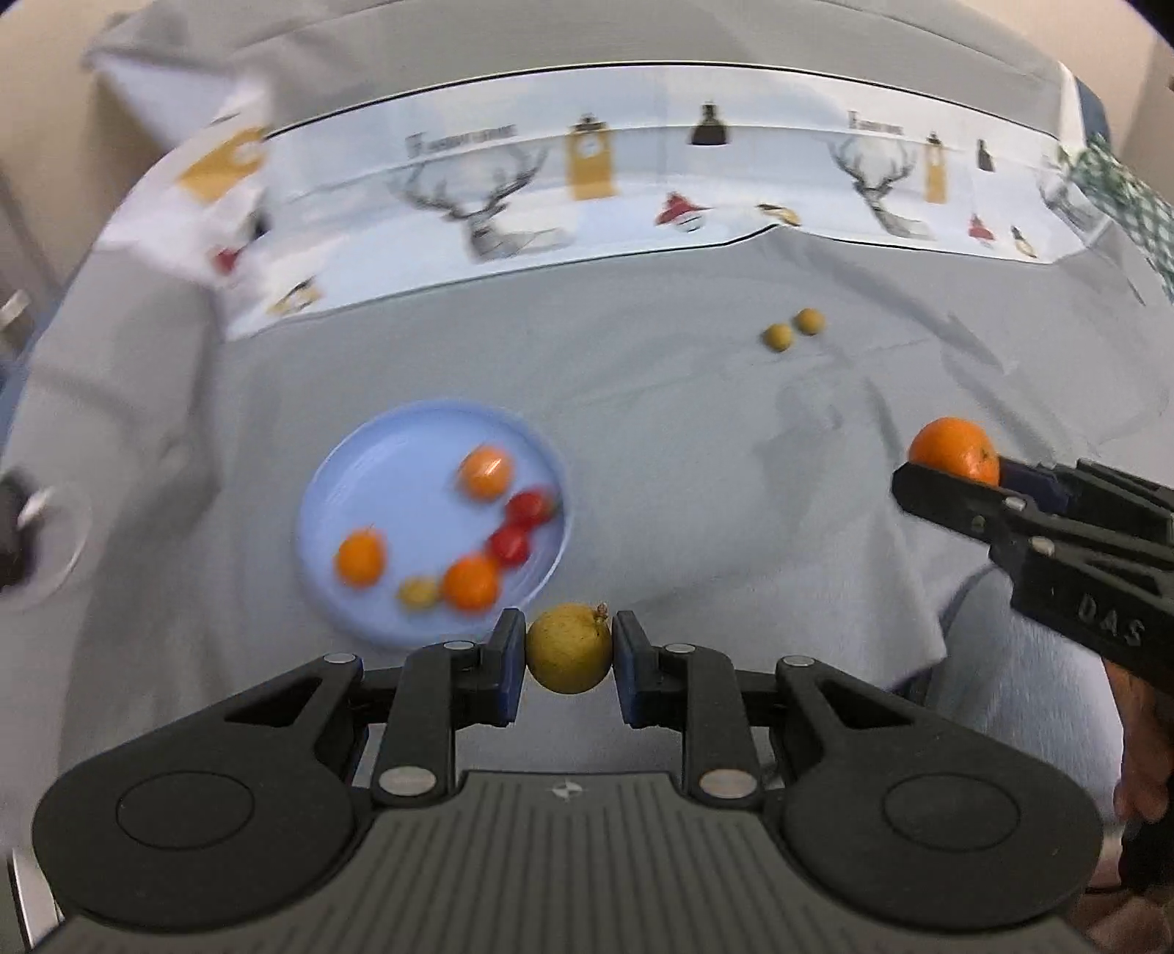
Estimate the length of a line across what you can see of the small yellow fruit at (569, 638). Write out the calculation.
Actual size ≈ 2.3 cm
Edge pixels: (569, 602), (569, 695)
Size in the image = 695 − 602 = 93 px
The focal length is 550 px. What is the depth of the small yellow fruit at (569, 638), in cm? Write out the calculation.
Depth = focal length × actual size ÷ size in the image = 550 × 2.3 ÷ 93 = 13.6 cm
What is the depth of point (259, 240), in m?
0.52
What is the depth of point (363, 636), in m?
0.32
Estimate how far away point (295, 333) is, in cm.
48.1
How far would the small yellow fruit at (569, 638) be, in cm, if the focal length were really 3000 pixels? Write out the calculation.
Depth = focal length × actual size ÷ size in the image = 3000 × 2.3 ÷ 93 = 74.2 cm
